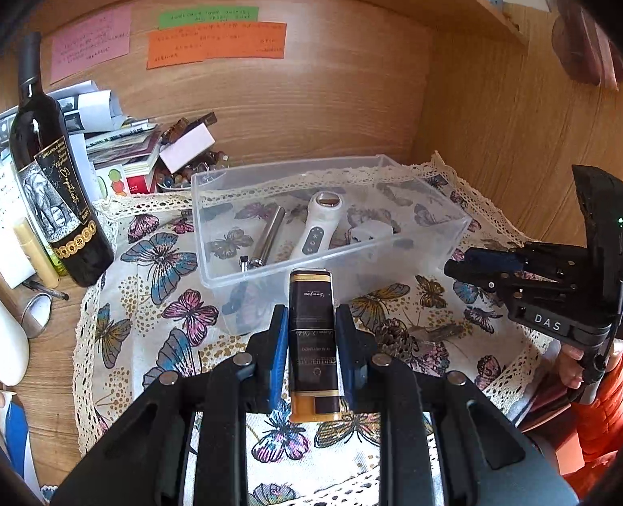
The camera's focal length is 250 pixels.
Query: Where in the image do you see a metal cylinder, and how far from the camera (in m)?
Result: 269,236, 0.273 m
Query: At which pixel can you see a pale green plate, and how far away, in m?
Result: I don't see a pale green plate.
Query: How far off is the point at 201,115 from whoever took this picture?
Result: Close to 0.307 m.
